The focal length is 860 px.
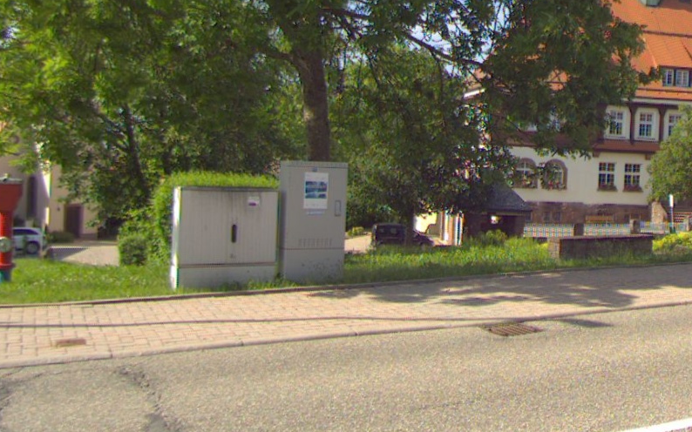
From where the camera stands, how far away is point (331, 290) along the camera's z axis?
31.2 ft

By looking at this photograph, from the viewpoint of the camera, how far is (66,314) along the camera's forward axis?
8.18 meters

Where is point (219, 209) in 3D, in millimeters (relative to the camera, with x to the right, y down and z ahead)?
(-1391, -77, 10190)

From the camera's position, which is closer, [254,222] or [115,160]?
[254,222]

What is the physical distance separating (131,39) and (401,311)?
179 inches

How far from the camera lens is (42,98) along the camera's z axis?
33.7 ft

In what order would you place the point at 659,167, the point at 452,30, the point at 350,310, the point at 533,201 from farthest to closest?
the point at 533,201 → the point at 659,167 → the point at 452,30 → the point at 350,310

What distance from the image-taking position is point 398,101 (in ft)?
51.8

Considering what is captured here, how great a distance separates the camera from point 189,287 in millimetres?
9572

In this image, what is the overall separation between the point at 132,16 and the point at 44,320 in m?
3.93

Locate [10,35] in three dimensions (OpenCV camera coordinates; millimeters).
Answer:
(-4533, -2421, 12780)

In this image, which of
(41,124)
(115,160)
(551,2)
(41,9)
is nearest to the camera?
(41,9)

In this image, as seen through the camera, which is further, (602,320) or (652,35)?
(652,35)

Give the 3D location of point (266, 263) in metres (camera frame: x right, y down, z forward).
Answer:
(-0.88, 0.53, 10.45)

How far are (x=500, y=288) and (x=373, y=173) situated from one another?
36096 mm

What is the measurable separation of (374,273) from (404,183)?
34487 mm

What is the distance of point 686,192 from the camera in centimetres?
5809

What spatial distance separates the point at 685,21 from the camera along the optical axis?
6146cm

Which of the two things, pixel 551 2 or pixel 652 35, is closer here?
pixel 551 2

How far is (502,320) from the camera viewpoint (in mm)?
8358

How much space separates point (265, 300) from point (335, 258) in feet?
6.47

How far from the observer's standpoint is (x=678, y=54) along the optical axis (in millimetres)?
58334

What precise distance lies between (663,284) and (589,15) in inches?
183
